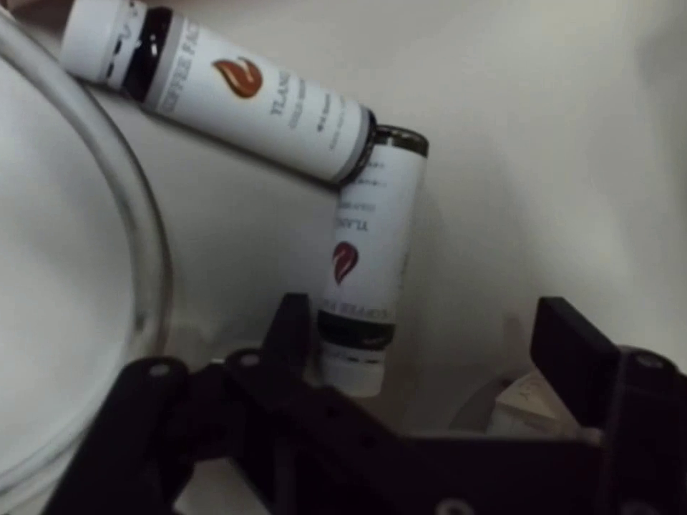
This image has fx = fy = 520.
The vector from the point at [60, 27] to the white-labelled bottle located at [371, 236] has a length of 4 inches.
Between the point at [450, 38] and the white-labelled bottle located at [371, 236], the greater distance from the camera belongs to the point at [450, 38].
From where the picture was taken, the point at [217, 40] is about 5 inches away.
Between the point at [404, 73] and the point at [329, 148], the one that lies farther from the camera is the point at [404, 73].
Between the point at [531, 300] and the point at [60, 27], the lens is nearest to the point at [60, 27].
